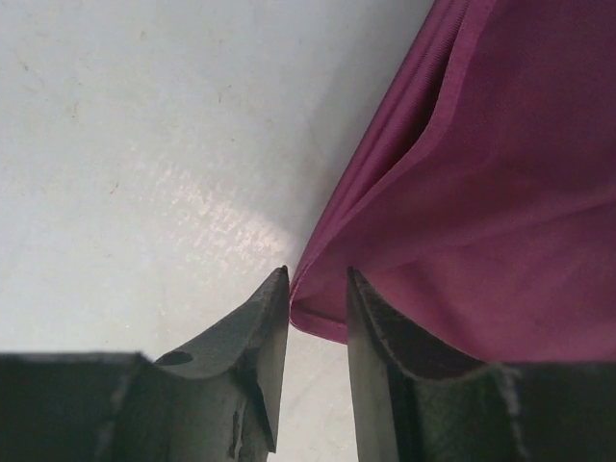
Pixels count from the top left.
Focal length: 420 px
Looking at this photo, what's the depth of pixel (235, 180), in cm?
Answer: about 16 centimeters
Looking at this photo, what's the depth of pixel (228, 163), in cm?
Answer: about 16 centimeters
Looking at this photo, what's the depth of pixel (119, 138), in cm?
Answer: about 15 centimeters
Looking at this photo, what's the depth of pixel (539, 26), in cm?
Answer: about 13 centimeters
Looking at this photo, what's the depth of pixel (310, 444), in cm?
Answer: about 22 centimeters
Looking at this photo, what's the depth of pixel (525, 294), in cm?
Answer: about 18 centimeters
